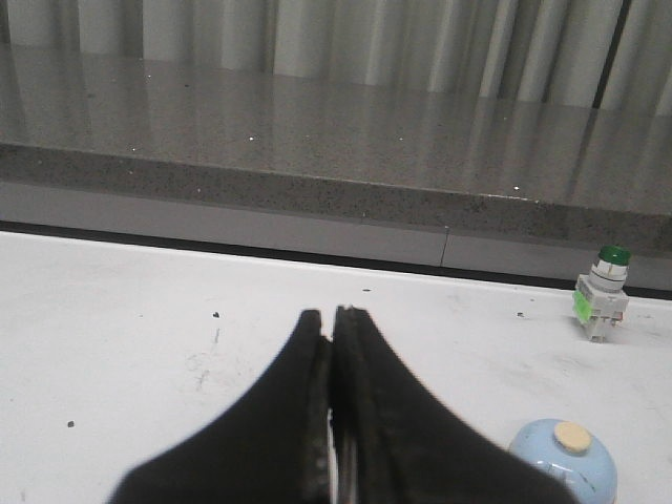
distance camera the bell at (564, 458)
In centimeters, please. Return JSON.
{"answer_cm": 29}
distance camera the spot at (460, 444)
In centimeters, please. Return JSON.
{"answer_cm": 7}
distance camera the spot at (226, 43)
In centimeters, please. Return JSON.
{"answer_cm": 107}
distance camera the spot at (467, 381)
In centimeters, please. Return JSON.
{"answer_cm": 39}
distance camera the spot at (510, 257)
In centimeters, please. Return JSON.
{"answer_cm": 53}
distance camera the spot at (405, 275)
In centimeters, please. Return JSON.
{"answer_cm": 54}
